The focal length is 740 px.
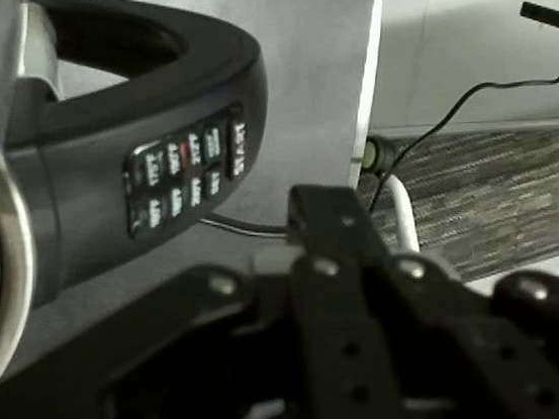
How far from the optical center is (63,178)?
0.168 meters

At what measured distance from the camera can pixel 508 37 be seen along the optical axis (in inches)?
63.61

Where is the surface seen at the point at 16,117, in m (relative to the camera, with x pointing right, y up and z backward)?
(-0.064, 0.022, -0.174)

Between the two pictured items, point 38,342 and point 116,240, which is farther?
point 38,342

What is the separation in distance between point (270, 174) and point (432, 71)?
1.194m

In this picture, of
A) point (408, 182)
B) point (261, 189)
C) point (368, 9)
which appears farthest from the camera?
point (408, 182)

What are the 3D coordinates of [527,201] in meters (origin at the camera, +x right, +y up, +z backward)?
(0.577, 0.022, -1.826)

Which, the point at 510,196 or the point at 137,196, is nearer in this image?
the point at 137,196

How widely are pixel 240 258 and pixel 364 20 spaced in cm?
17.0

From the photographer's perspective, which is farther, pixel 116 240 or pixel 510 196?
pixel 510 196

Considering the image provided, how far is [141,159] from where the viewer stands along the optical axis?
0.598ft

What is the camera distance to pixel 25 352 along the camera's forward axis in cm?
46.8

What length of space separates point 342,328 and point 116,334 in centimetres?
3.2

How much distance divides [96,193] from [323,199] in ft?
0.182

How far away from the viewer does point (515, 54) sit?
1.642m

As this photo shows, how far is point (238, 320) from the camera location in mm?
118

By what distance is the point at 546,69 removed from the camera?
169.3 centimetres

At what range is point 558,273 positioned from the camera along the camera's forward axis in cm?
172.9

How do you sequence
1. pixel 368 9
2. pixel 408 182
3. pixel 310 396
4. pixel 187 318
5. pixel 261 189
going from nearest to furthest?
1. pixel 310 396
2. pixel 187 318
3. pixel 368 9
4. pixel 261 189
5. pixel 408 182

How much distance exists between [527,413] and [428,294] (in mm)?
36

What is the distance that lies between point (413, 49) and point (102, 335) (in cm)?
151.0

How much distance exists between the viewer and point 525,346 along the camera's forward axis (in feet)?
0.343

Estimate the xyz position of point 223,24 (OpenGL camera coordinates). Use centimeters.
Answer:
(-2.0, 6.8, -26.8)
